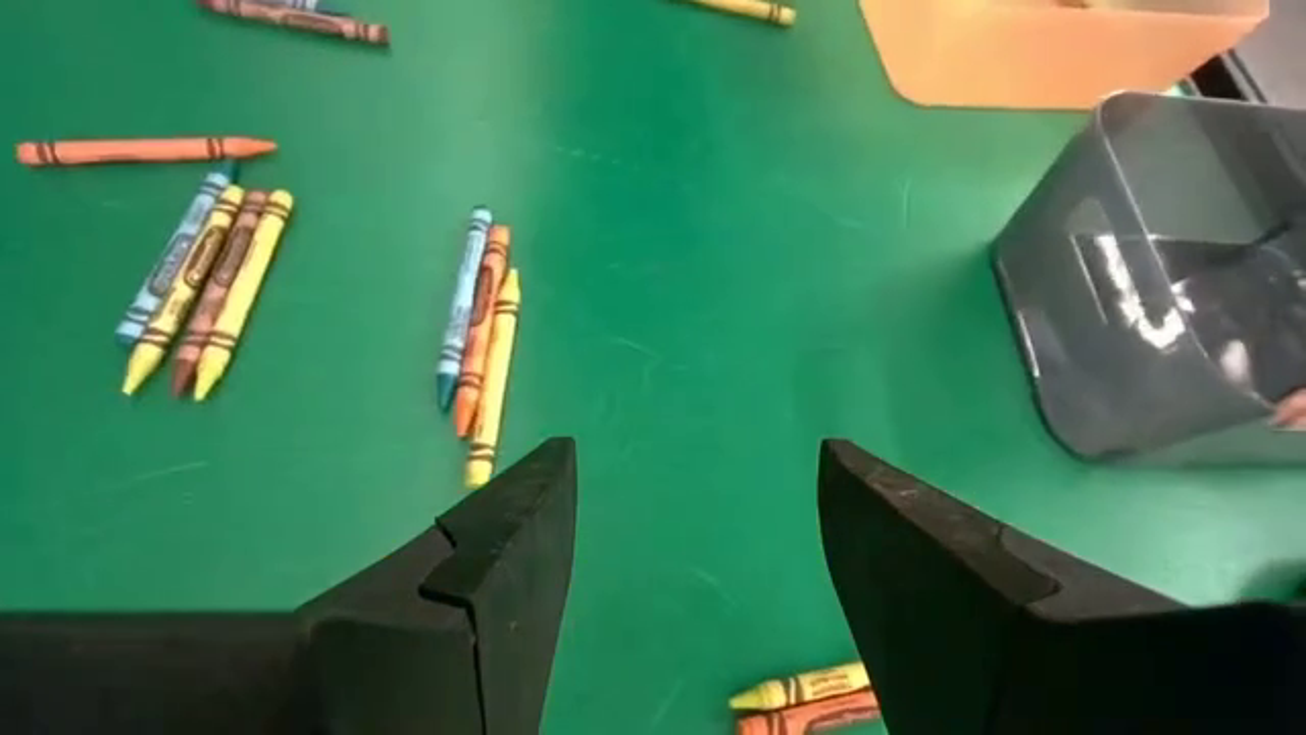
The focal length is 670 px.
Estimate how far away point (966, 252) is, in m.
0.326
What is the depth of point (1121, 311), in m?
0.241
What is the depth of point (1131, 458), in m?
0.274
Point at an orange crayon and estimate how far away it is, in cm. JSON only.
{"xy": [492, 274], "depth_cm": 27.1}
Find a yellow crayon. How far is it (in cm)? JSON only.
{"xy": [166, 323], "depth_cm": 24.0}
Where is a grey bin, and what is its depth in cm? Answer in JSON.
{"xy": [1149, 248], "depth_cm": 23.1}
